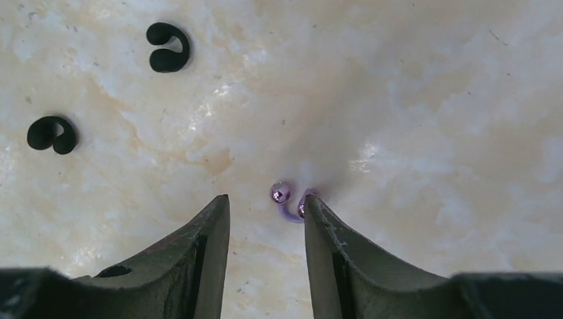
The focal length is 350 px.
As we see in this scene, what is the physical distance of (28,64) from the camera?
20.9 cm

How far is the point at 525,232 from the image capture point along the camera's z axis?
205 millimetres

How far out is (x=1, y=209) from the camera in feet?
0.781

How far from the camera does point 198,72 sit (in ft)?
0.656

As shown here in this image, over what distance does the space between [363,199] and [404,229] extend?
0.031 meters

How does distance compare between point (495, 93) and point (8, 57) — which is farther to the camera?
point (8, 57)

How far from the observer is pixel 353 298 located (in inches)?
2.46

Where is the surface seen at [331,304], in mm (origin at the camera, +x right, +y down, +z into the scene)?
(12, 34, 84)

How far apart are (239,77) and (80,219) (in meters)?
0.145

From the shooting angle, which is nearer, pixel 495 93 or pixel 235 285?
pixel 495 93

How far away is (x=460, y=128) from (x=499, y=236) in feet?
0.229

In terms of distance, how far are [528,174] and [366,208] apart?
0.298 ft

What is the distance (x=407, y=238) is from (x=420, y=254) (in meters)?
0.014

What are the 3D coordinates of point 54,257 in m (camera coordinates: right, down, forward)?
(-0.159, 0.069, 0.243)

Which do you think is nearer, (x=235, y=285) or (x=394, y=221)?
(x=394, y=221)

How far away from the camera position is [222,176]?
215 mm

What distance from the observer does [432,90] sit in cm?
19.0

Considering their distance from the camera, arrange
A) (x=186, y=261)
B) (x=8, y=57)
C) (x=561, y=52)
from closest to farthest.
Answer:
(x=186, y=261), (x=561, y=52), (x=8, y=57)

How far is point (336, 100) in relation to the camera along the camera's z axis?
19.6cm

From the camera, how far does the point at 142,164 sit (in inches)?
8.60

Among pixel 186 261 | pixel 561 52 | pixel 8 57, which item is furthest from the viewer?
pixel 8 57

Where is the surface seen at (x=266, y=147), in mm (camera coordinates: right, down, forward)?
(-9, -7, 207)

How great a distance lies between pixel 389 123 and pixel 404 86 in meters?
0.021
